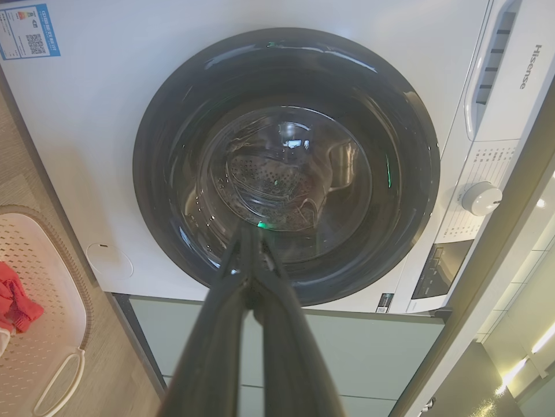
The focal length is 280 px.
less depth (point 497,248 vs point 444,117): point 444,117
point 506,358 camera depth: 1286 mm
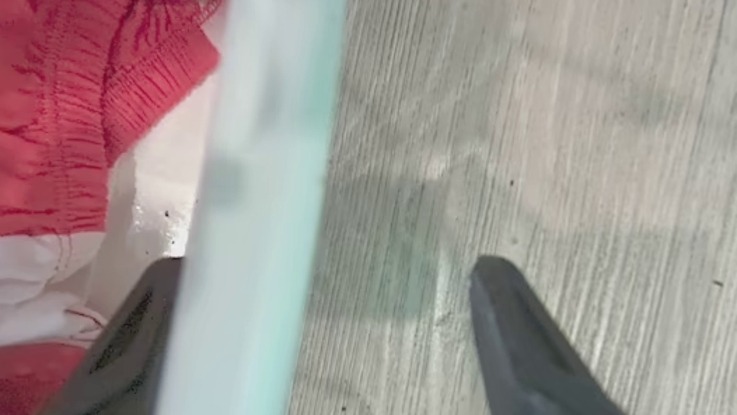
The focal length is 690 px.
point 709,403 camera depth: 235 mm
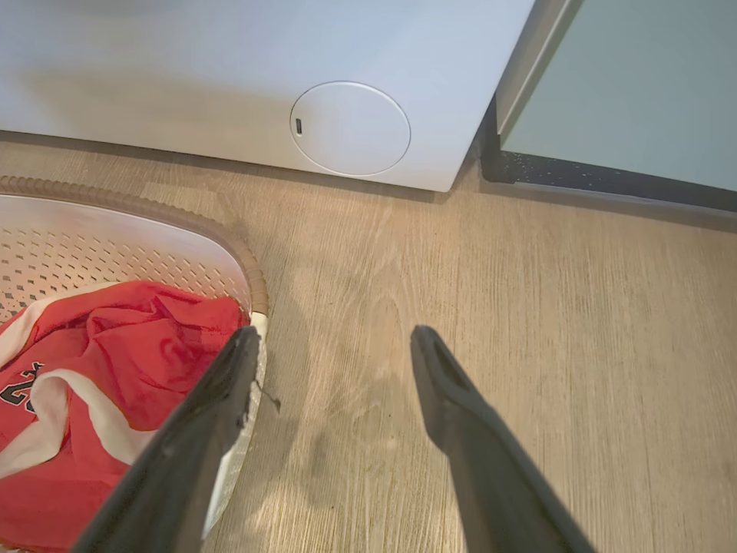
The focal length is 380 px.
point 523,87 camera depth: 307 mm
